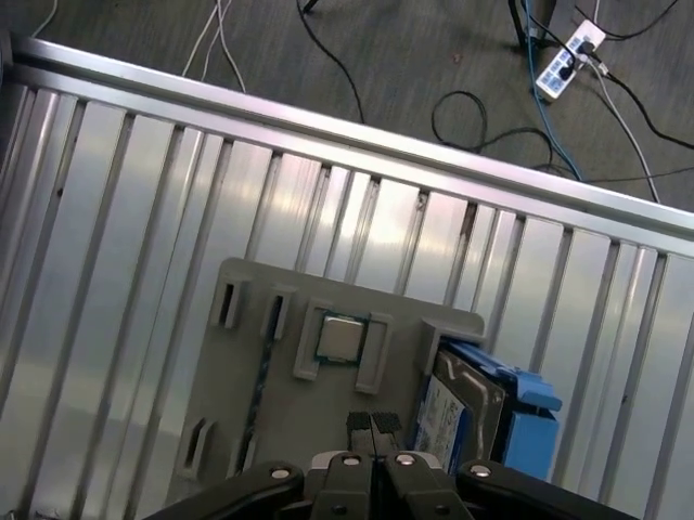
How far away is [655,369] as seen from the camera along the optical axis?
34.2 cm

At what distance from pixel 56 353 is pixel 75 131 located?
0.177 m

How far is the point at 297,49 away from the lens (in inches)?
47.00

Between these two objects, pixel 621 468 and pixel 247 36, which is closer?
pixel 621 468

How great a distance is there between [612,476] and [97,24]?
1.502 meters

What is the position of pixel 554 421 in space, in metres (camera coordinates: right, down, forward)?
(0.088, 0.066, 0.179)

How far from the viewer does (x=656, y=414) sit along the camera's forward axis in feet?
1.119

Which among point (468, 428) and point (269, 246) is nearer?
point (468, 428)

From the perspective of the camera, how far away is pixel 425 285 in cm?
33.9

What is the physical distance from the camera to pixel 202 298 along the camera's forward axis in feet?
1.105

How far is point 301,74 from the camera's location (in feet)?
3.914

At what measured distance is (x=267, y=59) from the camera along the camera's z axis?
1193 mm

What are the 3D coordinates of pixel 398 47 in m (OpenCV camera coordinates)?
(0.151, -0.609, 1.196)

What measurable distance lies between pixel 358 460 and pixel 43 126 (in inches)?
14.44

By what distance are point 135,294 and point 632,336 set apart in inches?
15.71

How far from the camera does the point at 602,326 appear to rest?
0.342m

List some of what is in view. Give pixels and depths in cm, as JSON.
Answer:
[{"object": "disk", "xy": [468, 404], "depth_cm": 21.5}, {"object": "small square chip", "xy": [342, 339], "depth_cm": 31.9}, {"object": "tray", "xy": [283, 326], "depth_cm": 30.7}, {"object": "power strip", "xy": [569, 55], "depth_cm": 117.8}]
